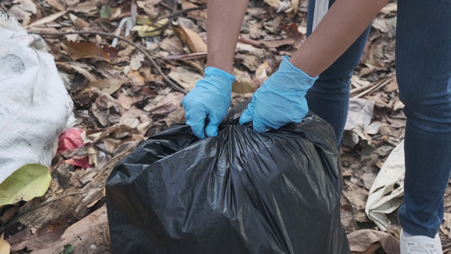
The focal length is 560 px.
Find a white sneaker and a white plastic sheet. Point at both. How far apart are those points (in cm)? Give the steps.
White sneaker: pixel (420, 244), depth ≈ 119.2 cm
White plastic sheet: pixel (387, 188), depth ≈ 142.0 cm
Offset across the image ≈ 9.5 cm
Depth offset = 142.0 - 119.2 = 22.8 cm
Distance = sqrt(offset across the image^2 + depth offset^2) = sqrt(9.5^2 + 22.8^2) = 24.7 cm
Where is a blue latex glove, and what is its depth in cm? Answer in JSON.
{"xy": [279, 98], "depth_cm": 105.4}
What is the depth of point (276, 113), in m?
1.054
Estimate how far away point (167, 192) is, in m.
0.960
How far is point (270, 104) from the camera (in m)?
1.053
